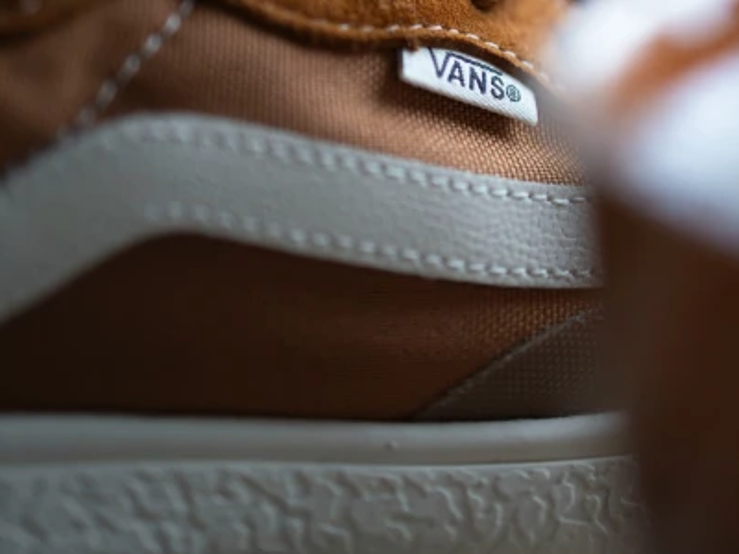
distance between the spot at pixel (21, 311) and the vans logo label at (470, 82) ... 8.3 cm
3D dist the spot at pixel (174, 292) to the spot at pixel (218, 303) ... 0.7 cm
closest to lens, the spot at pixel (656, 373) or the spot at pixel (174, 292) ... The spot at pixel (656, 373)
camera-to-vans logo label distance ... 35.9 cm
lens-to-spot at pixel (218, 303) distance ... 33.8 cm
distance from camera to the spot at pixel (21, 311) ... 32.9 cm
